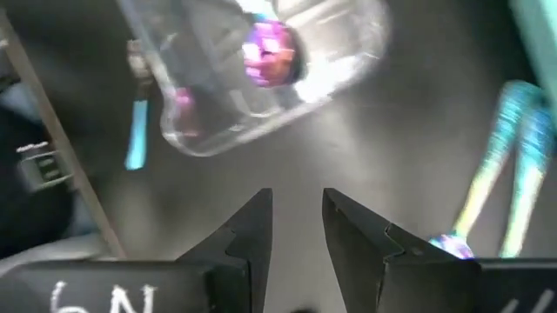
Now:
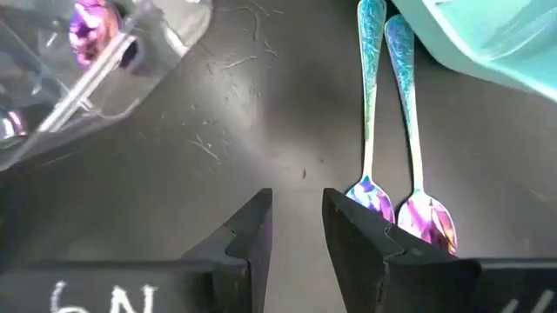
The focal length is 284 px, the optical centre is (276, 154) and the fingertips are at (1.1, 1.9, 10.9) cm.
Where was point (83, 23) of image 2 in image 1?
[266, 46]
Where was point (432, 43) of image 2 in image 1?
out of view
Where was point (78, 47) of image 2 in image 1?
[256, 64]
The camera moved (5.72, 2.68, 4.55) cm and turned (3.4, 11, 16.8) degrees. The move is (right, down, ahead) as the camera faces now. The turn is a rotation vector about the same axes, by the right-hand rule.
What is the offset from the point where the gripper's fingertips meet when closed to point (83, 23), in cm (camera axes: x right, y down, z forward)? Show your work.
Same point in image 1: (266, 46)
Lens distortion: small
Without the rotation = (266, 46) rotated by (-3.4, -11, -16.8) degrees = (183, 77)
Shift in x = 183 − 83 = 100 px
Pixels from centre = 183 − 276 = -93 px
Depth = (focal length × move right − pixels from centre × move ahead) / shift = (284 × 5.72 − (-93) × 4.55) / 100 = (1624.48 − (-423.15)) / 100 = 2047.63 / 100 = 20.5 cm
Right of the camera ≈ -14.2 cm
Down from the camera ≈ -9.6 cm
Offset = (right, down, depth) − fingertips = (-14.2, -9.6, 20.5) − (1.1, 1.9, 10.9) = (-15.3, -11.5, 9.6) cm
Is that point where the fingertips would close? no
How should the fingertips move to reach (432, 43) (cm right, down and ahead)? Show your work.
Same point in image 1: out of view, so can't triangulate
Depth ≈ 19.1 cm
Right of the camera = (x − centre x) × depth / focal length = (432 − 276) × 19.1 / 284 = 10.5 cm
Down from the camera = (y − centre y) × depth / focal length = (43 − 154) × 19.1 / 284 = -7.5 cm
Offset = (right, down, depth) − fingertips = (10.5, -7.5, 19.1) − (1.1, 1.9, 10.9) = (9.4, -9.4, 8.2) cm
Is that point where the fingertips would close? no
